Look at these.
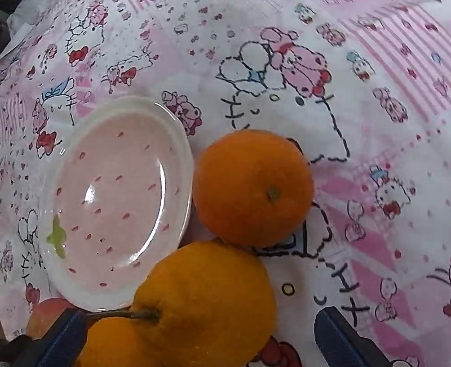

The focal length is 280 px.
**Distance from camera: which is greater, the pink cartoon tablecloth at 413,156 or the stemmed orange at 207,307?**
The pink cartoon tablecloth.

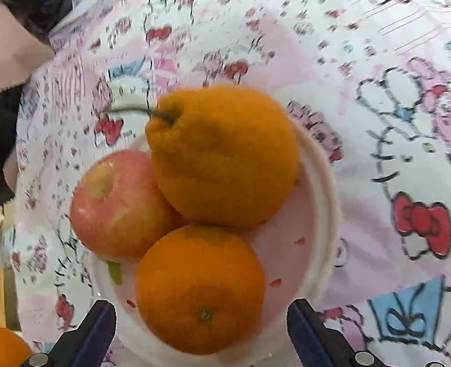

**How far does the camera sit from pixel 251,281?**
Roughly 12.3 centimetres.

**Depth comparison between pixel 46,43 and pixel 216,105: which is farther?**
Pixel 46,43.

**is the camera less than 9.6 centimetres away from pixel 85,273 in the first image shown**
Nope.

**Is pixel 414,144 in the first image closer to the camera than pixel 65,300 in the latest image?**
Yep.

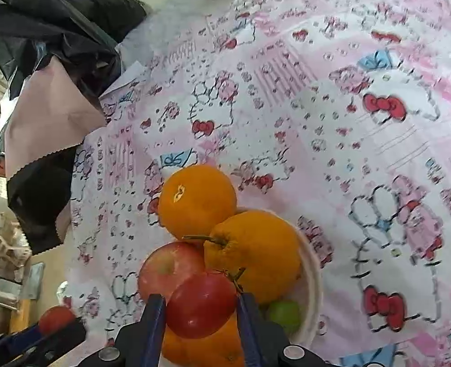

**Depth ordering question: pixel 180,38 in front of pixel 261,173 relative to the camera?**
Nope.

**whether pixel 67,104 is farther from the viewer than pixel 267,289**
Yep.

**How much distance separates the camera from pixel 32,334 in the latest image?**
Roughly 15.5 centimetres.

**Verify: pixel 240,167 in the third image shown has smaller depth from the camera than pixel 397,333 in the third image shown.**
Nope.

